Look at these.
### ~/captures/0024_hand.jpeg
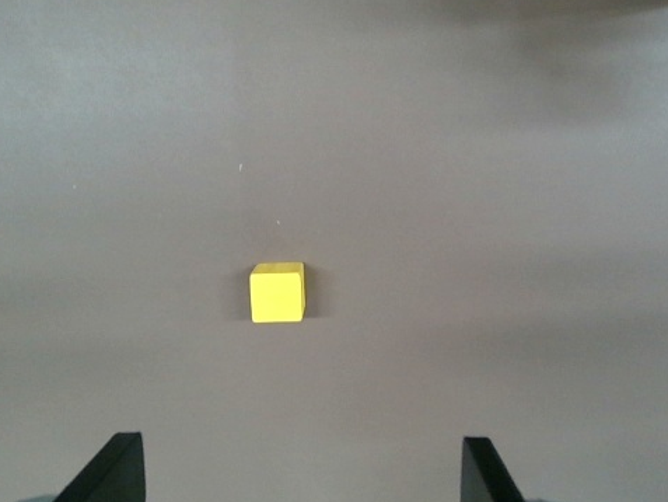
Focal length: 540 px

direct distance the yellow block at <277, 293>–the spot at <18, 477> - 0.401 m.
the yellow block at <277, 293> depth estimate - 0.528 m.
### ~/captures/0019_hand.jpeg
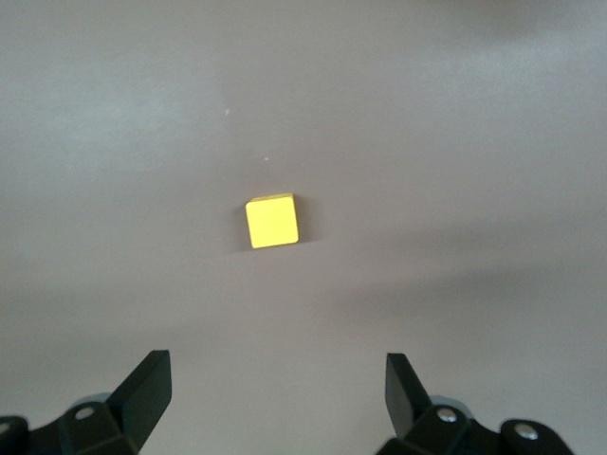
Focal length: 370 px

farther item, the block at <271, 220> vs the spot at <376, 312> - The spot at <376, 312>.
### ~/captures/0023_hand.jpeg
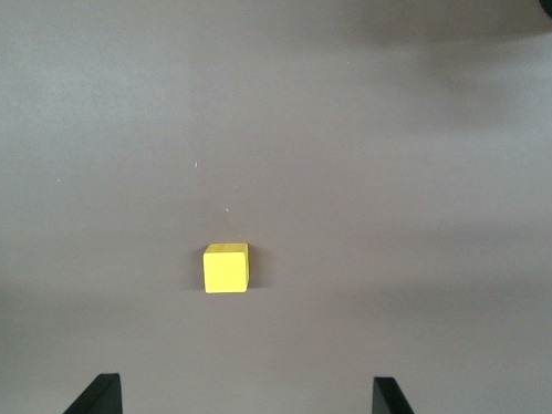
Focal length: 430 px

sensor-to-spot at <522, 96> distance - 0.516 m.
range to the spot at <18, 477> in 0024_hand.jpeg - 0.635 m.
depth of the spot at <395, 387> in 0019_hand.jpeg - 0.131 m.
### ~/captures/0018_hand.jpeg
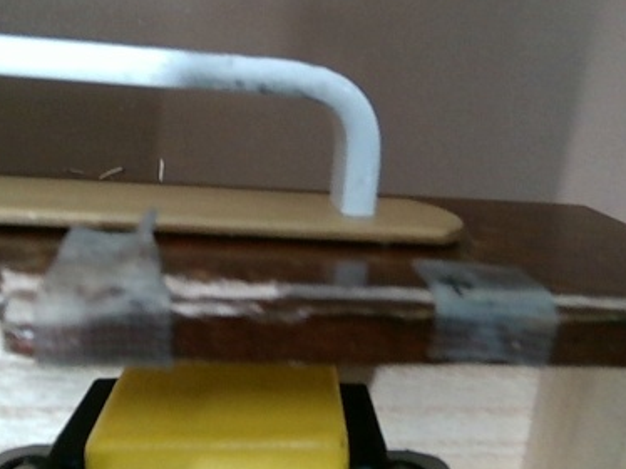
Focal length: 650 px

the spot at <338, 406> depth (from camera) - 0.136 m.
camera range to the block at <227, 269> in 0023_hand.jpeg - 0.502 m.
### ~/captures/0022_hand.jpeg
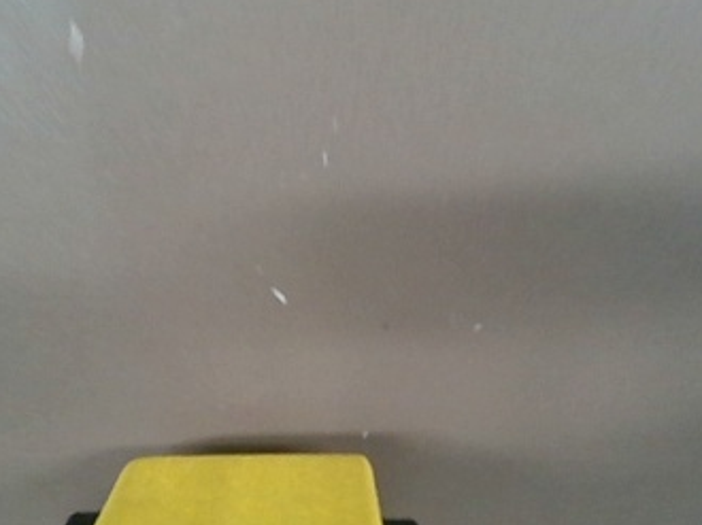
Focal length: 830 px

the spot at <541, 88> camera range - 0.173 m.
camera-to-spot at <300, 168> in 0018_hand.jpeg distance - 0.290 m.
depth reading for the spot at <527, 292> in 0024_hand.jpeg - 0.575 m.
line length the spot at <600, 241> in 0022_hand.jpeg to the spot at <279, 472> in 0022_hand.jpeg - 0.084 m.
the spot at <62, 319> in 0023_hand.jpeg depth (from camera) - 0.569 m.
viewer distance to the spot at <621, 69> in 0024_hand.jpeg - 0.527 m.
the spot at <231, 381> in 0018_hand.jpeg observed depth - 0.142 m.
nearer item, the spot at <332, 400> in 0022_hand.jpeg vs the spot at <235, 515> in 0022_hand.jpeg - The spot at <235, 515> in 0022_hand.jpeg.
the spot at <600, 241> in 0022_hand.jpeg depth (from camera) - 0.179 m.
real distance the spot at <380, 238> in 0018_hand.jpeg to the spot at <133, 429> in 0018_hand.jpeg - 0.059 m.
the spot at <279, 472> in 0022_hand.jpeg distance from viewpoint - 0.160 m.
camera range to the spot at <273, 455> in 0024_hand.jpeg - 0.621 m.
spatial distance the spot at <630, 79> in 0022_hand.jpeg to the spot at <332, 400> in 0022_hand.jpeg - 0.093 m.
